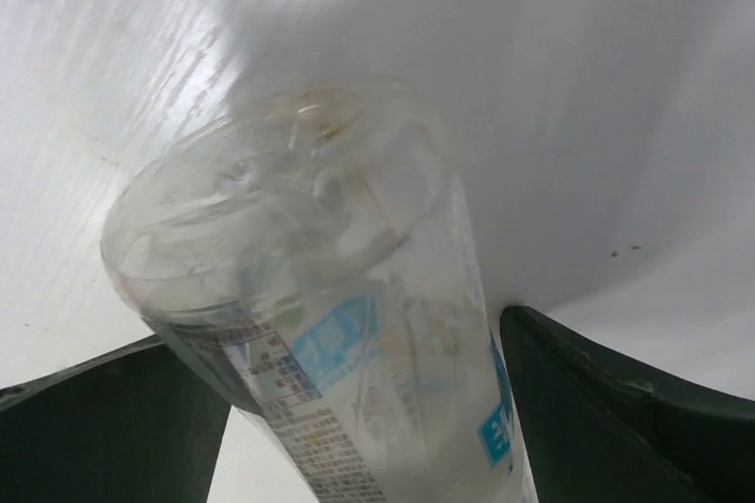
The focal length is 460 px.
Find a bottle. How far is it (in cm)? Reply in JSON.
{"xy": [287, 246], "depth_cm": 11.1}
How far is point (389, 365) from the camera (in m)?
0.114
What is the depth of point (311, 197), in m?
0.113
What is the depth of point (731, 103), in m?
0.105
